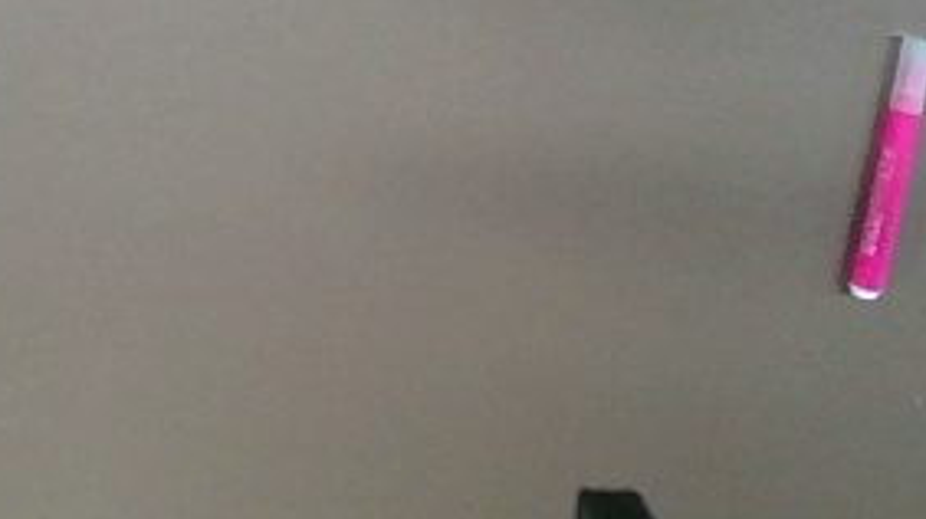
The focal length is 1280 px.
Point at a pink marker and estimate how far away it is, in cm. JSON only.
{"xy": [914, 50], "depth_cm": 60.3}
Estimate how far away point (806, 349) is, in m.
0.646
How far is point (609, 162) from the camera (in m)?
0.624
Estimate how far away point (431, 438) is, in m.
0.661
